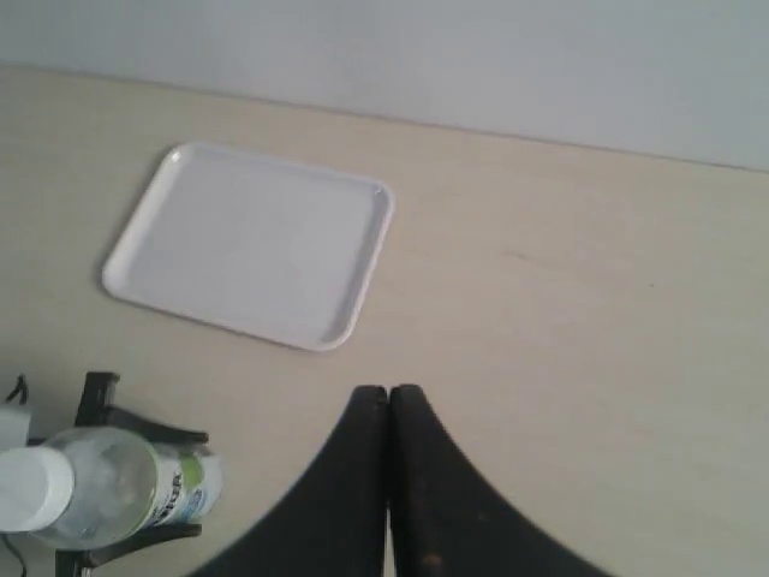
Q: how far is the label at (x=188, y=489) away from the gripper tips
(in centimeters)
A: about 36.1 centimeters
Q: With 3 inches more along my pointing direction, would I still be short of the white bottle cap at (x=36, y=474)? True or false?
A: true
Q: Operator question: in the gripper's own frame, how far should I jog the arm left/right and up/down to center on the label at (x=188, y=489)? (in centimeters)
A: 13.8 centimeters left / 22.7 centimeters down
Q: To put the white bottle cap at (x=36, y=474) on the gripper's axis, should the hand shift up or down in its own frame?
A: down
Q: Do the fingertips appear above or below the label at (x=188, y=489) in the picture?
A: above
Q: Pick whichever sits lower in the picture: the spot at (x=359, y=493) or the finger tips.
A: the spot at (x=359, y=493)
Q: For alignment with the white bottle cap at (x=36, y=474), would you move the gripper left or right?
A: left
